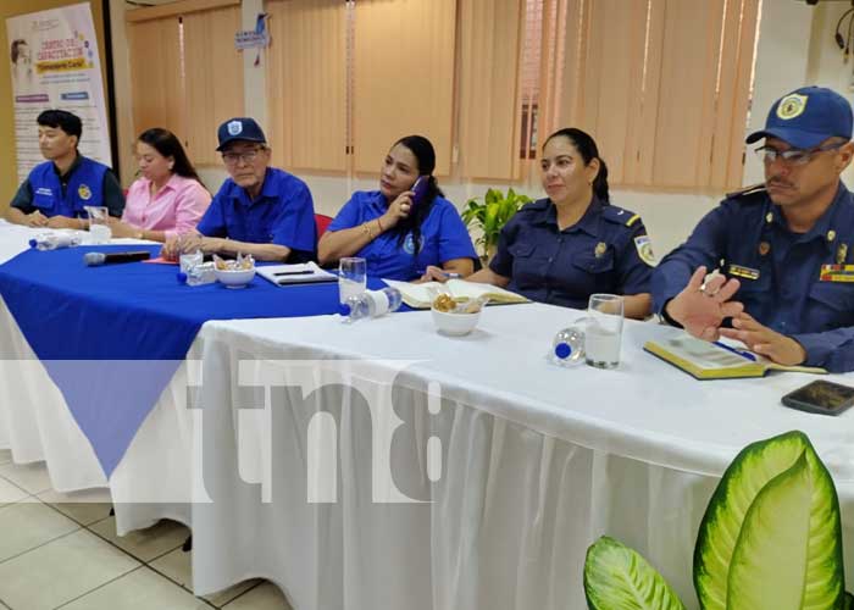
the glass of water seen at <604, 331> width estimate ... 0.06 m
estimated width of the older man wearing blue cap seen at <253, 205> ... 0.47 m
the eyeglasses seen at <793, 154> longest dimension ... 0.18 m
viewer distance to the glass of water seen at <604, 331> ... 1.65 m
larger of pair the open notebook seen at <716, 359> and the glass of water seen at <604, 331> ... the open notebook
